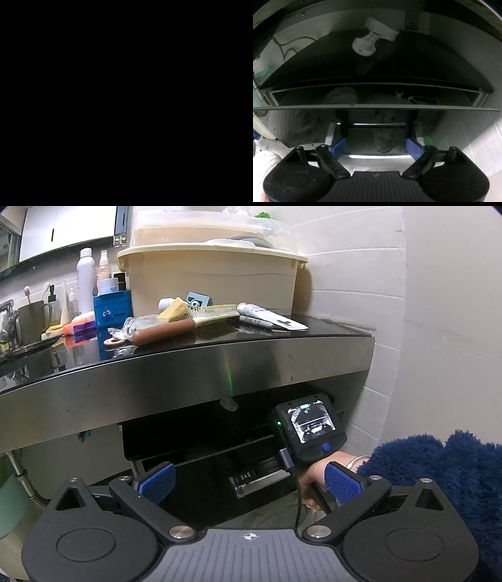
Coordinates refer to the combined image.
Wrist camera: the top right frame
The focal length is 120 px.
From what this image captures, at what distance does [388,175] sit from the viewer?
0.180ft
